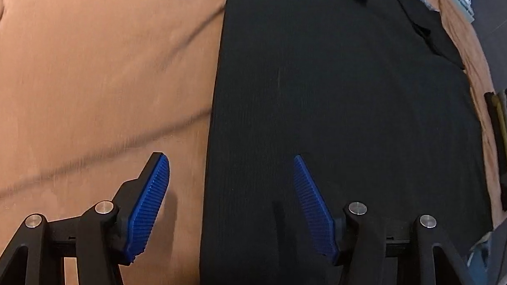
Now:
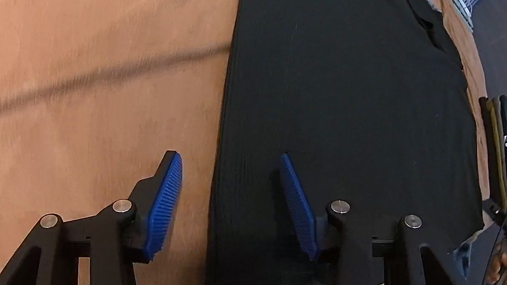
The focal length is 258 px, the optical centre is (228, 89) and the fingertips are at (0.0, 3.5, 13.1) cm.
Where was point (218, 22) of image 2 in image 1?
[199, 84]
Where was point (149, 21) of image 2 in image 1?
[132, 95]
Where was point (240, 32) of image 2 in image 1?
[222, 79]
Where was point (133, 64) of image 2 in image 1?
[120, 145]
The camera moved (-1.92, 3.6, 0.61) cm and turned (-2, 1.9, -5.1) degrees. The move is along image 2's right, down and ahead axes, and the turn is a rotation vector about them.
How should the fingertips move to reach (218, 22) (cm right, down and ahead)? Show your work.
Same point in image 1: (199, 84)
Lens distortion: small
With the camera's turn undone = (199, 84) rotated by (2, -1.9, 5.1) degrees = (191, 72)
Shift in y = 72 - 22 = 50 px
Pixels from centre = 72 - 89 = -17 px
Depth = (focal length * move down - pixels from centre * move ahead) / shift = (258 * 3.6 - (-17) * 0.61) / 50 = (928.8 - (-10.37)) / 50 = 939.17 / 50 = 18.8 cm
Right of the camera = (x - centre x) * depth / focal length = (218 - 228) * 18.8 / 258 = -0.7 cm
Down from the camera = (y - centre y) * depth / focal length = (22 - 89) * 18.8 / 258 = -4.9 cm
From the fingertips = (right, down, depth) - fingertips = (-0.7, -4.9, 18.8) - (0.0, 3.5, 13.1) = (-0.7, -8.4, 5.7) cm
Between the fingers? no
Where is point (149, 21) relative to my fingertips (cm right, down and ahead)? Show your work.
Same point in image 1: (132, 95)
Lens distortion: small
With the camera's turn undone = (132, 95) rotated by (2, -1.9, 5.1) degrees = (122, 77)
Shift in y = 77 - 21 = 56 px
Pixels from centre = 77 - 89 = -12 px
Depth = (focal length * move down - pixels from centre * move ahead) / shift = (258 * 3.6 - (-12) * 0.61) / 56 = (928.8 - (-7.32)) / 56 = 936.12 / 56 = 16.7 cm
Right of the camera ~ -5.4 cm
Down from the camera ~ -4.6 cm
From the fingertips = (right, down, depth) - fingertips = (-5.4, -4.6, 16.7) - (0.0, 3.5, 13.1) = (-5.4, -8.1, 3.6) cm
Between the fingers? no
